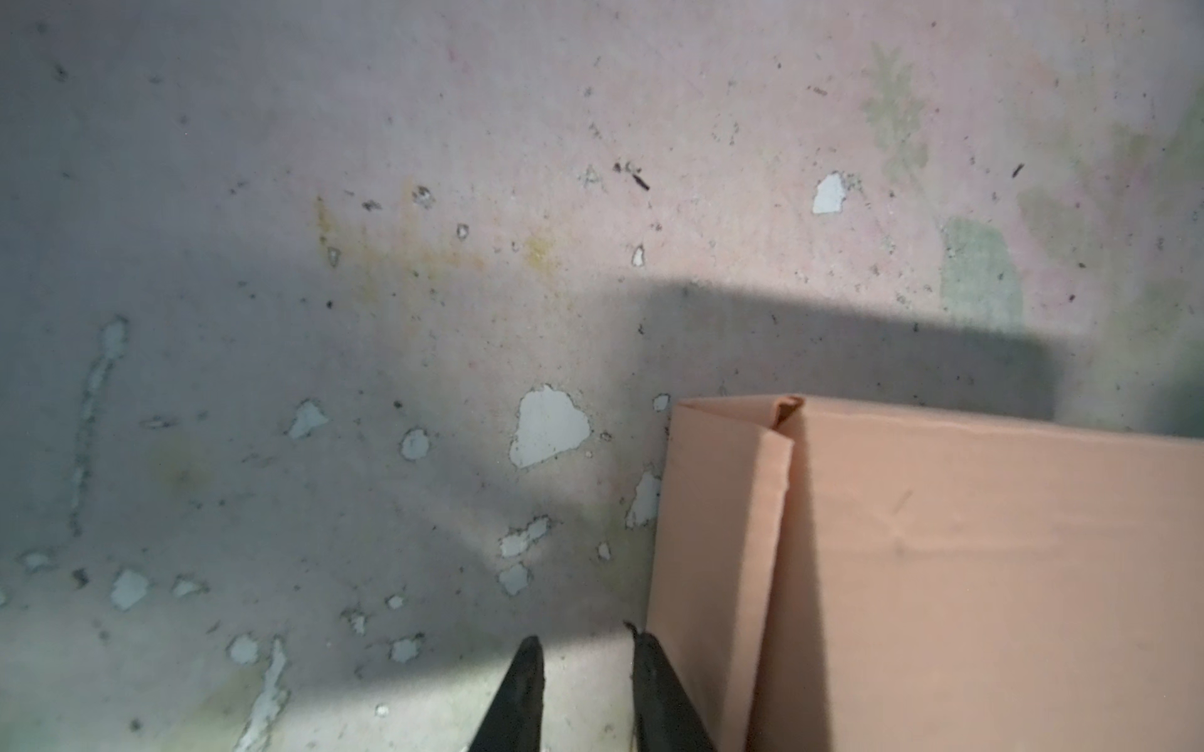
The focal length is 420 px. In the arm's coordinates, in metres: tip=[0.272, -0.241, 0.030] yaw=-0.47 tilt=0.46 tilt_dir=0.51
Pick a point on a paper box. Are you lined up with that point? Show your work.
Paper box: pixel (925, 578)
Spot straight below the gripper: (571, 599)
Error right in the image: about 0.070 m
Error up in the image: about 0.015 m
Image right, in the arm's axes = (cos(yaw), sin(yaw)) = (cos(-0.47), sin(-0.47)) = (0.892, -0.453)
Image up, in the arm's axes = (-sin(yaw), cos(yaw)) = (0.453, 0.892)
Move = error right * image right + error up * image up = 0.070 * (0.892, -0.453) + 0.015 * (0.453, 0.892) = (0.069, -0.018) m
Target = tip + move = (0.272, -0.241) + (0.069, -0.018) = (0.341, -0.259) m
Distance to move = sqrt(0.069^2 + (-0.018)^2) = 0.071 m
Lined up (within 0.02 m)? 0.071 >= 0.02, so no
